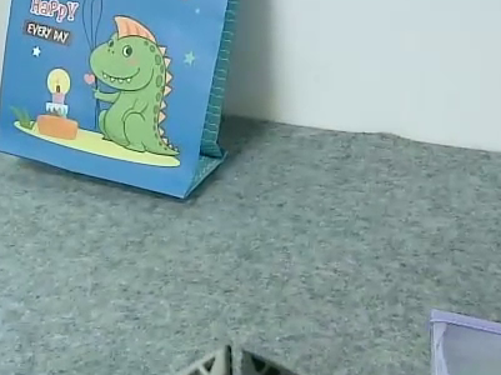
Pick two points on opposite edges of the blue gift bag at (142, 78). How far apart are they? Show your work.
Real size ≈ 19.1 cm
Endpoints: (2, 66), (225, 86)
Apparent size = √((225 - 2)² + (86 - 66)²) = 224 px
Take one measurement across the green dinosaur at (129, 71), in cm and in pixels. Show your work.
Real size ≈ 10.2 cm
Endpoints: (125, 17), (137, 150)
Apparent size = √((137 - 125)² + (150 - 17)²) = 134 px
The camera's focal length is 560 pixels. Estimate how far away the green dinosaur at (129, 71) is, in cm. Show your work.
Distance = focal length · real size / apparent size = 560 · 10.2 / 134 = 42.6 cm
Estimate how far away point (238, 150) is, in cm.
51.0
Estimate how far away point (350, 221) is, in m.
0.43
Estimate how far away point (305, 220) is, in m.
0.43
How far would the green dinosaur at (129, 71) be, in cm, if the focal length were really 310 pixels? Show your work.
Distance = focal length · real size / apparent size = 310 · 10.2 / 134 = 23.6 cm
